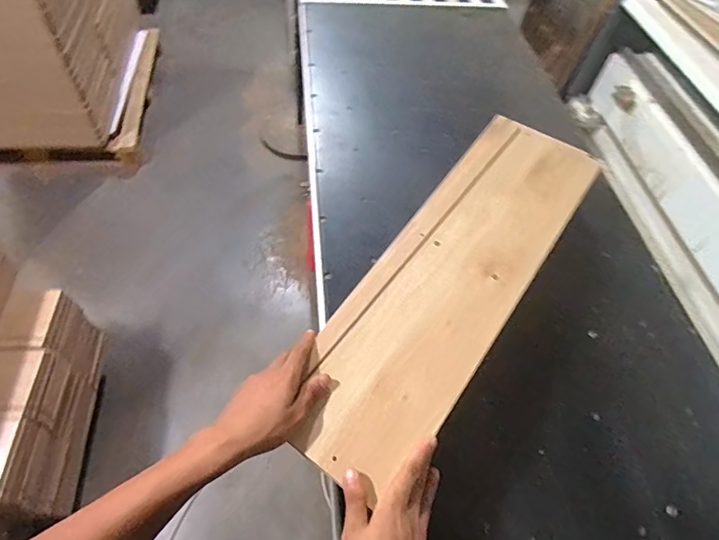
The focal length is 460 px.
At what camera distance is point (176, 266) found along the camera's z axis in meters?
1.946

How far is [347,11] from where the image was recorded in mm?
1286

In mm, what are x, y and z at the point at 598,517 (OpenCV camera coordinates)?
(296, 308, 596)

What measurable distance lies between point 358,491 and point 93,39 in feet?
7.126

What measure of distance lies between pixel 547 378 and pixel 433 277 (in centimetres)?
23.2

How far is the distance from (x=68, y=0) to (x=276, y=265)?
1.259m

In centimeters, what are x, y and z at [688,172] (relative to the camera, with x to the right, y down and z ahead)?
(73.9, -21.8, 108.7)

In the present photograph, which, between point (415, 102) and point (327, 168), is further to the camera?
point (415, 102)

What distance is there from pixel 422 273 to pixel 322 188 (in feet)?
1.054

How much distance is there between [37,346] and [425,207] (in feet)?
3.214

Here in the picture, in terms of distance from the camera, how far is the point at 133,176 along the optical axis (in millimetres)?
2017

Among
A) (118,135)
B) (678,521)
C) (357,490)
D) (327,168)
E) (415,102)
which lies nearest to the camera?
(357,490)

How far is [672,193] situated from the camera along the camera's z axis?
1.139 metres

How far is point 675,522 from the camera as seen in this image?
595 mm

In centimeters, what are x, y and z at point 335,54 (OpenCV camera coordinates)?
(-6.0, -52.3, 112.4)

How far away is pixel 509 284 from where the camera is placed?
644 mm

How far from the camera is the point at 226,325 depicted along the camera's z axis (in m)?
1.641

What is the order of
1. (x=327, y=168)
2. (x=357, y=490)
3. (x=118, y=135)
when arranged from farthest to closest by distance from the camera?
(x=118, y=135) > (x=327, y=168) > (x=357, y=490)

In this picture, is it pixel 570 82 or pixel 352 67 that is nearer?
pixel 352 67

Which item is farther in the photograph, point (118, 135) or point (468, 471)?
point (118, 135)

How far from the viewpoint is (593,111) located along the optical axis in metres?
1.390

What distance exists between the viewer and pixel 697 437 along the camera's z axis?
0.657 m

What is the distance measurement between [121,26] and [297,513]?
2.229 meters
